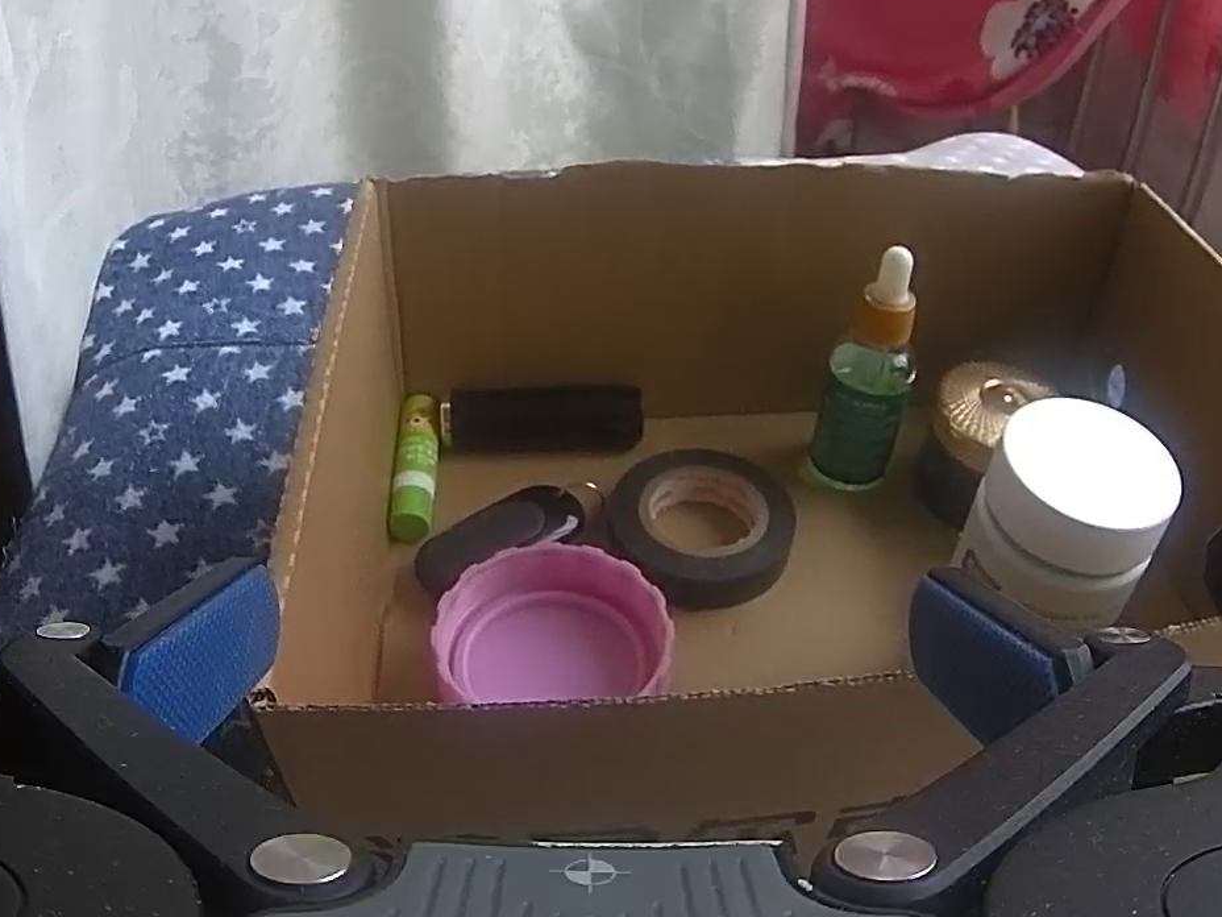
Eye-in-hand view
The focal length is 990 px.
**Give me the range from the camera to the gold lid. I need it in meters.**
0.350 m

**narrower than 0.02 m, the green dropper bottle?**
No

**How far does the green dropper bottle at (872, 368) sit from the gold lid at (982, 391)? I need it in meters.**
0.047 m

